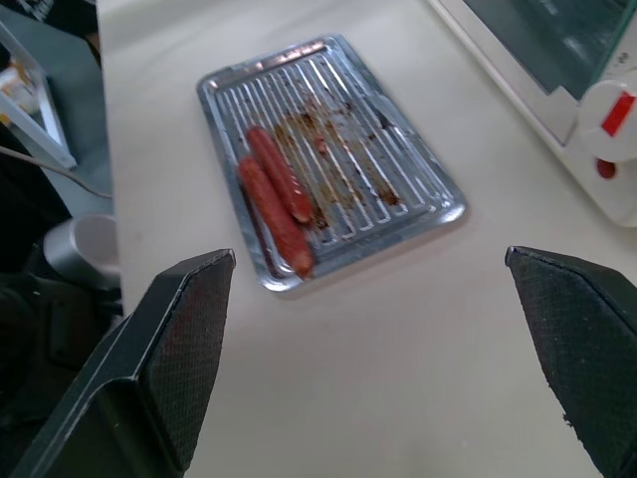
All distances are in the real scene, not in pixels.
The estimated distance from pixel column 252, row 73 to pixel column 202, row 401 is 34.5 centimetres.
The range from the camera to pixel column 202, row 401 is 7.7 centimetres.
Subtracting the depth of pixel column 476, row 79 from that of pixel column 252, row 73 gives 5.0 centimetres.
